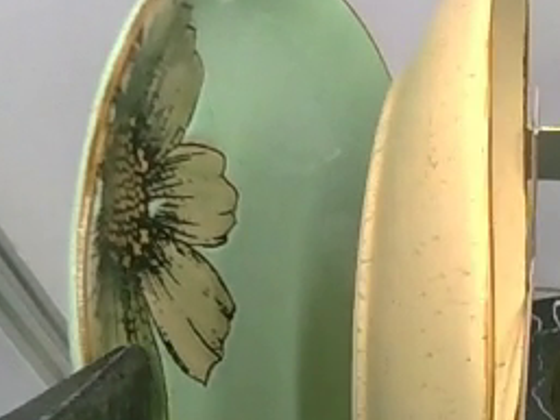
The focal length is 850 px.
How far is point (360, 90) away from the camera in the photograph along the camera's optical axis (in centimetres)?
27.7

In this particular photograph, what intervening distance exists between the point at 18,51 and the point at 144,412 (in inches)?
15.57

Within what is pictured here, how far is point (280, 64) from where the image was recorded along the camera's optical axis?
0.786 ft

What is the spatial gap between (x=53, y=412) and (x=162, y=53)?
0.10m

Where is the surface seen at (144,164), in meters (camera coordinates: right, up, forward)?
(-0.029, 0.010, 0.188)

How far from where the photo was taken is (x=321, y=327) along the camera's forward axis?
0.25 meters

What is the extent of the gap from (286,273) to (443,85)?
0.11m

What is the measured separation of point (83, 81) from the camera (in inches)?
20.50

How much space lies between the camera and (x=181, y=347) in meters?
0.19

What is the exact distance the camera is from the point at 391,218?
0.476 ft

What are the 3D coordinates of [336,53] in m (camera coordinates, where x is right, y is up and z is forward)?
(0.018, 0.048, 0.263)

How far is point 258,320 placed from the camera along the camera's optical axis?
22.3cm

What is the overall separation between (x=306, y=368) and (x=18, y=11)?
32.6cm

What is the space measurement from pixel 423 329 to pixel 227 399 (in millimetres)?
83

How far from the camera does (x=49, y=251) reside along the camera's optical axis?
24.84 inches

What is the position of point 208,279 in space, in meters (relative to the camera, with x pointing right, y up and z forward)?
(-0.017, -0.017, 0.206)

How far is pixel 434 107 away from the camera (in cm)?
14.2

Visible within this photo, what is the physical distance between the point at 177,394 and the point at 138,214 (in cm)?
4.1
